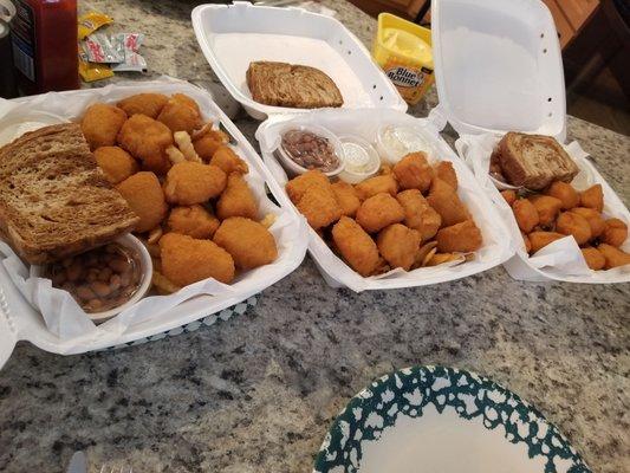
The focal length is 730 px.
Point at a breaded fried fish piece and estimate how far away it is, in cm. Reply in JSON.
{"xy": [194, 260], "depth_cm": 55.0}
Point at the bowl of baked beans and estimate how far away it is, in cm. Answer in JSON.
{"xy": [104, 277], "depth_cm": 52.9}
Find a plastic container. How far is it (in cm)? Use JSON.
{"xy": [143, 280], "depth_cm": 54.1}
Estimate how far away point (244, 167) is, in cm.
63.0
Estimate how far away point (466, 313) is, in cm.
68.2
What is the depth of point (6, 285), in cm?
48.4
